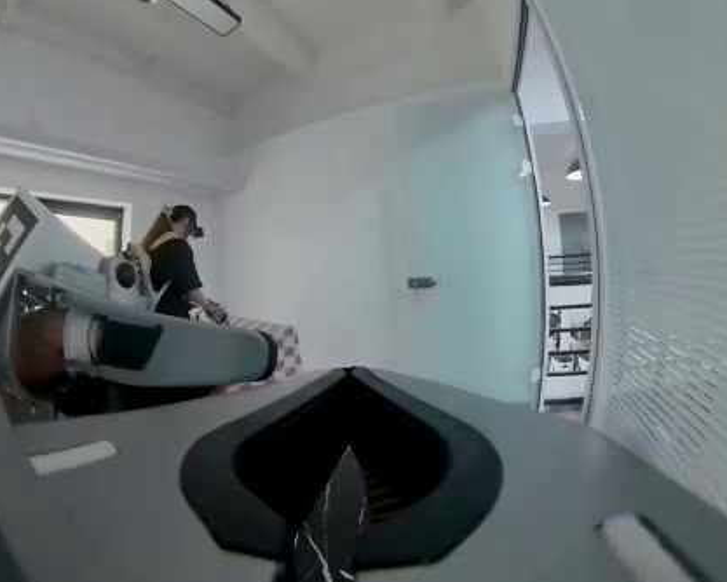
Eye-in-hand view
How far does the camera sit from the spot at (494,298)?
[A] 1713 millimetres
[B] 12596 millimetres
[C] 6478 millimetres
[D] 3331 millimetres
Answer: [A]
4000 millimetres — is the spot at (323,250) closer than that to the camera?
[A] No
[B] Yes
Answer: [B]
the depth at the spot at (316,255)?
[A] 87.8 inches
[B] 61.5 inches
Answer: [A]
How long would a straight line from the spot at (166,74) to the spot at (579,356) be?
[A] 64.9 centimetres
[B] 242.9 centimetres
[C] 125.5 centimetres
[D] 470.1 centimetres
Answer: [D]
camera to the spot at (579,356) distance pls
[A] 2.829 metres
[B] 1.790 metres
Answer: [B]
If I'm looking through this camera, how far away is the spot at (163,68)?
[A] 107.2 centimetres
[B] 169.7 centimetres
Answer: [B]
